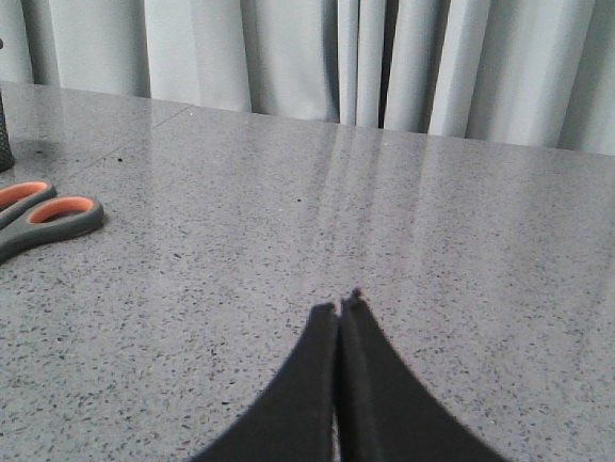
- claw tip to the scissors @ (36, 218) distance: 29 cm
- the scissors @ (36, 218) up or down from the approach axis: down
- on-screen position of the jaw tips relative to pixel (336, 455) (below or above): above
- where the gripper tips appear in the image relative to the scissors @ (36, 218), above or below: below
